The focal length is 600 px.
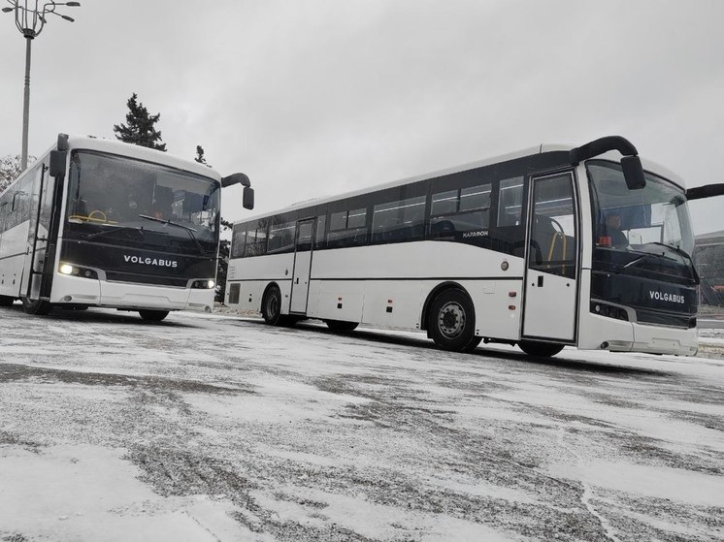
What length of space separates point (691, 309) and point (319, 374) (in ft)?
21.4

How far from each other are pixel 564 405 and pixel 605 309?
3942 mm

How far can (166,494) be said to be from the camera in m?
1.94

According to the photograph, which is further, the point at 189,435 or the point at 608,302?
the point at 608,302

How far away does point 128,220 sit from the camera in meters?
10.3

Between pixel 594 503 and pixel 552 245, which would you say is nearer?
pixel 594 503

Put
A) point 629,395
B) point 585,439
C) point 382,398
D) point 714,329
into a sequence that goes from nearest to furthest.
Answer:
point 585,439 < point 382,398 < point 629,395 < point 714,329

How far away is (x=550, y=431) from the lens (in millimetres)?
3514

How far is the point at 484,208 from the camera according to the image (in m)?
9.66

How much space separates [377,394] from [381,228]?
24.9 feet

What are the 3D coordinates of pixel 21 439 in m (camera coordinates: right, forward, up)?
(-1.39, 2.47, -0.69)

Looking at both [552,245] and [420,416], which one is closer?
[420,416]

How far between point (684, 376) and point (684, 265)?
67.2 inches

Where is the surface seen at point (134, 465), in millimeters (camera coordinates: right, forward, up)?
(-840, 2227, -720)

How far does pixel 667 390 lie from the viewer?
6441 millimetres

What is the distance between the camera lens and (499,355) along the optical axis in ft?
33.6

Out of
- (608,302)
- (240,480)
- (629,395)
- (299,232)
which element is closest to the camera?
(240,480)

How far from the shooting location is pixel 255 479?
2166mm

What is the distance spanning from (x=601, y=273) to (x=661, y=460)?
5.53m

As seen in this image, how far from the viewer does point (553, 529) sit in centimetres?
190

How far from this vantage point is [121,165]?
409 inches

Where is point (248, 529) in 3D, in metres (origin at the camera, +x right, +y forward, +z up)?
(-0.32, 1.70, -0.73)

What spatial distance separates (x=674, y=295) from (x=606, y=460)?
6.84 meters
